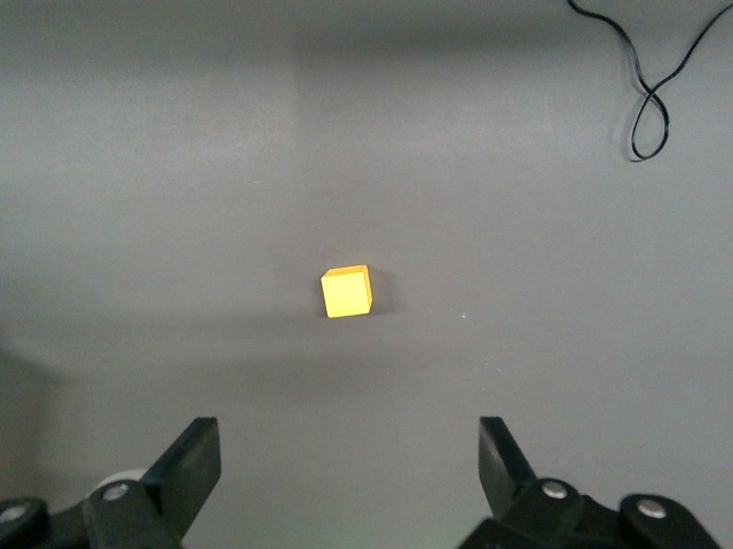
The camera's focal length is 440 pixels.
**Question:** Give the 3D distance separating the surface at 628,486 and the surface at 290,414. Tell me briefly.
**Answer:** Best guess: 47.2cm.

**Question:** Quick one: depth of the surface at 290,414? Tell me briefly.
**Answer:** 61.3cm, roughly.

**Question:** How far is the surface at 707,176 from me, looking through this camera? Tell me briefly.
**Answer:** Roughly 51.1cm from the viewpoint.

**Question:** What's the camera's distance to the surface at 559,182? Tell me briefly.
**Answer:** About 52.5cm from the camera.

